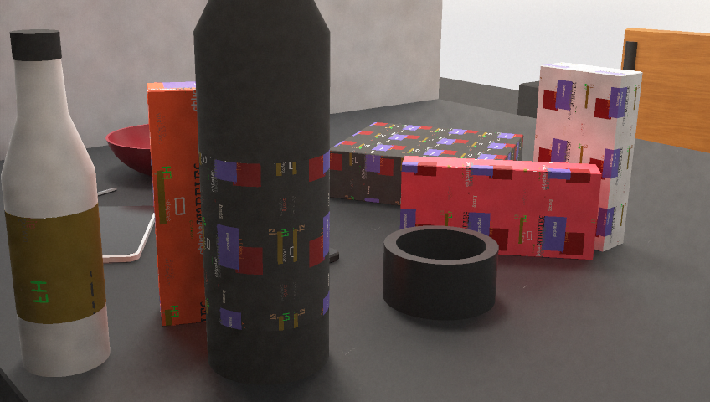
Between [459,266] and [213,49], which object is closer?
[213,49]

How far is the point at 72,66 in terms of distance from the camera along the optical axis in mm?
1179

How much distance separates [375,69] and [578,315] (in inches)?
37.26

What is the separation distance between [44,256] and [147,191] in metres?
0.47

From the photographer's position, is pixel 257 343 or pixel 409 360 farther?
pixel 409 360

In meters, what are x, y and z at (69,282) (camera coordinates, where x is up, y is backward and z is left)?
(-0.055, -0.550, 0.191)

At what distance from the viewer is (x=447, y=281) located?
2.135 feet

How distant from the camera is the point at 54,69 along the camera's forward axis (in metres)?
0.53

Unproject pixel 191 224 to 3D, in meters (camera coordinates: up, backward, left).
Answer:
(-0.018, -0.625, 0.124)

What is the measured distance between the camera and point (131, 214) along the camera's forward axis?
885mm

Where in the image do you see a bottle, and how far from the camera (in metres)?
(52, 219), 0.534 metres

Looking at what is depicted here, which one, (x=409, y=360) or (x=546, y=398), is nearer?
(x=546, y=398)

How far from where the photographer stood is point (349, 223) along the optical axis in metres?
0.89

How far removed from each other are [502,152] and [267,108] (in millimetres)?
514

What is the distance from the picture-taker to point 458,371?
1.904ft

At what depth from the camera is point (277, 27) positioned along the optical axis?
494mm

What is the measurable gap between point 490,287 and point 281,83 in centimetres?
27.2

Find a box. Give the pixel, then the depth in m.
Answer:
(506, 203), 0.788 m

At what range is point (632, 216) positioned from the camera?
92.8cm
